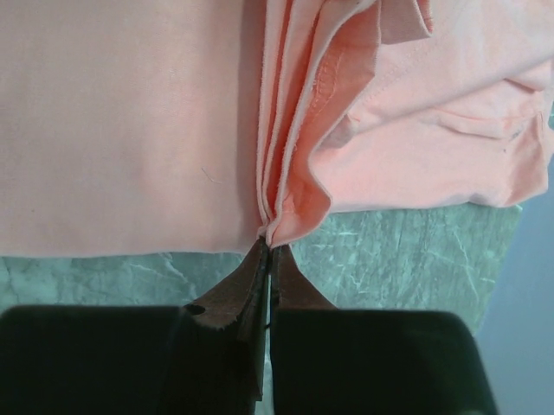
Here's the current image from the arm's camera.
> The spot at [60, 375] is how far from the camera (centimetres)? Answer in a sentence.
From where the picture was taken, the spot at [60, 375] is about 3.0 centimetres away.
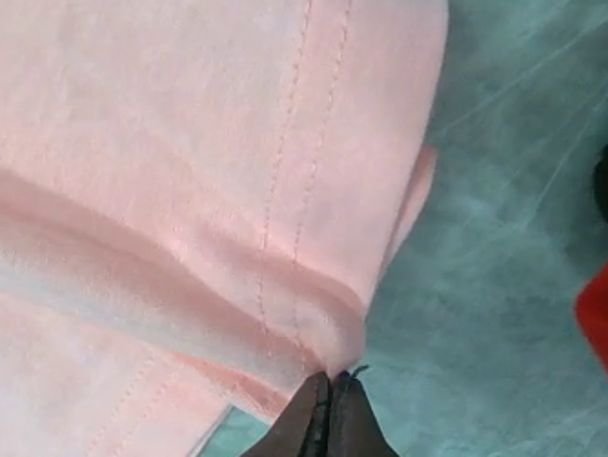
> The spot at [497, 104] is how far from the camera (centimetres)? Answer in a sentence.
From where the picture was taken, the spot at [497, 104] is about 15.1 centimetres away.
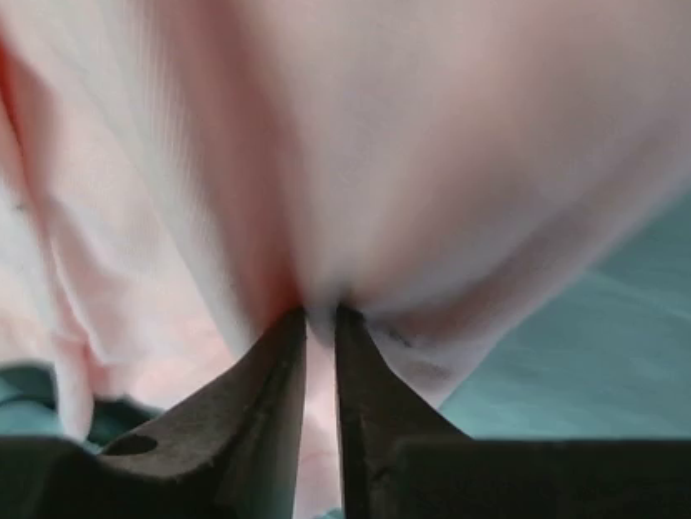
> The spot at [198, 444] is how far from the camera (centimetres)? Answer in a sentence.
From where the picture was taken, the spot at [198, 444] is about 7.7 centimetres away.
